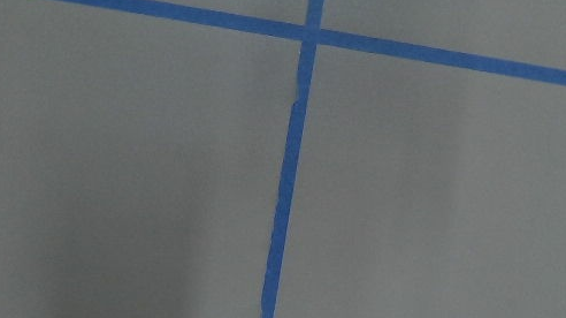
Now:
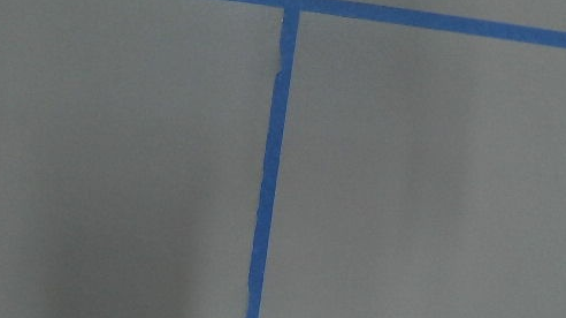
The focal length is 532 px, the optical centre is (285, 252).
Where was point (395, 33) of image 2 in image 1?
[406, 68]
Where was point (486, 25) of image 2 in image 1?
[492, 62]
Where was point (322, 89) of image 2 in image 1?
[336, 118]
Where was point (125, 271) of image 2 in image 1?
[144, 287]
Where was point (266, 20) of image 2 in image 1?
[284, 51]
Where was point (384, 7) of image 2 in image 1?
[397, 42]
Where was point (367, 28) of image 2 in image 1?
[380, 62]
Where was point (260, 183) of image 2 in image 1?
[275, 206]
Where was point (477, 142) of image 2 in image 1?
[482, 172]
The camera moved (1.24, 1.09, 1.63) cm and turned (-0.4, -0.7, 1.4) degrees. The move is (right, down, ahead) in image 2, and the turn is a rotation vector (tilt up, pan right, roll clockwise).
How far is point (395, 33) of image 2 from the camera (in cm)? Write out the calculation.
Match in image 1: (406, 68)
Lens distortion: small
Corrected for the turn = (406, 68) rotated by (0.4, 0.7, -1.4) degrees = (409, 60)
Shift in y = 60 − 33 = 27 px
Pixels from centre = 60 − 252 = -192 px
Depth = (focal length × move down − pixels from centre × move ahead) ÷ shift = (532 × 1.09 − (-192) × 1.63) ÷ 27 = (579.88 − (-312.96)) ÷ 27 = 892.84 ÷ 27 = 33.1 cm
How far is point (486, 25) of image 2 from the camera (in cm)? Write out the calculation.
Match in image 1: (492, 62)
Lens distortion: small
Corrected for the turn = (492, 62) rotated by (0.4, 0.7, -1.4) degrees = (495, 52)
Shift in y = 52 − 25 = 27 px
Pixels from centre = 52 − 252 = -200 px
Depth = (focal length × move down − pixels from centre × move ahead) ÷ shift = (532 × 1.09 − (-200) × 1.63) ÷ 27 = (579.88 − (-326)) ÷ 27 = 905.88 ÷ 27 = 33.6 cm
